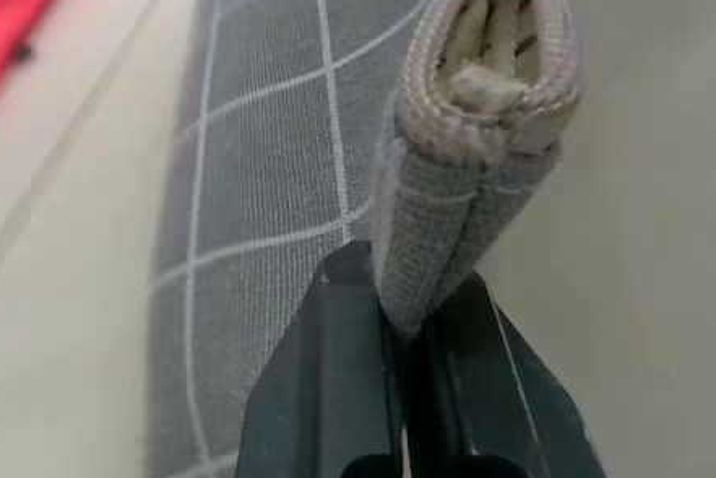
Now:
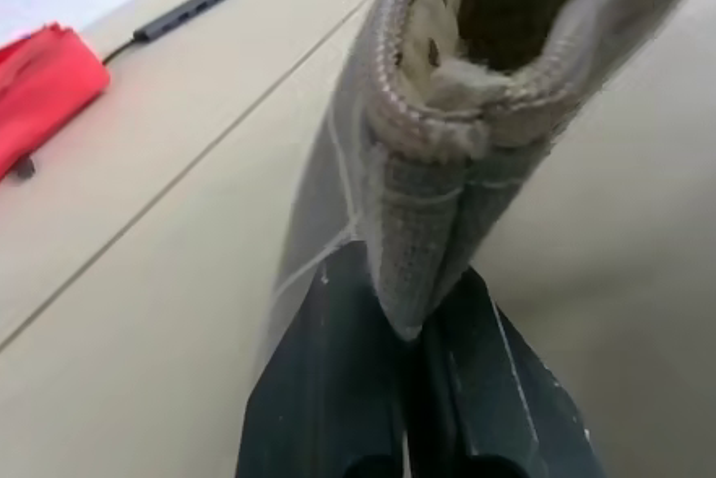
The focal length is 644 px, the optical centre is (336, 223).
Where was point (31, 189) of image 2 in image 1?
[35, 69]
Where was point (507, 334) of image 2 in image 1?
on the gripper
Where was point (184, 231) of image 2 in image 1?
[173, 36]
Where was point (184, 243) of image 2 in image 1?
[175, 44]
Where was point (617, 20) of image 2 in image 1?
on the gripper
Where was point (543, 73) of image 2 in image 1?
on the gripper
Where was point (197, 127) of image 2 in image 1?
out of view
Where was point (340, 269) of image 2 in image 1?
on the gripper
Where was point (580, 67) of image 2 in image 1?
on the gripper
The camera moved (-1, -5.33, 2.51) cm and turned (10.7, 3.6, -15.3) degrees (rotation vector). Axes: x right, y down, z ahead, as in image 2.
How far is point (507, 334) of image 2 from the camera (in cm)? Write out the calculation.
Match in image 1: it moves with the camera, so can't triangulate
Depth ≈ 6.8 cm
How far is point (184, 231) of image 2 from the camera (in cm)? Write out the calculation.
Match in image 1: (173, 36)
Lens distortion: small
Without the rotation = (173, 36) rotated by (-10.7, -3.6, 15.3) degrees = (176, 118)
Parallax in y = 118 - 231 = -113 px
Pixels from centre = 118 - 223 = -105 px
Depth = (focal length * move down - pixels from centre * move ahead) / parallax = (644 * (-5.33) - (-105) * 2.51) / (-113) = (-3432.52 - (-263.55)) / (-113) = -3168.97 / (-113) = 28.0 cm
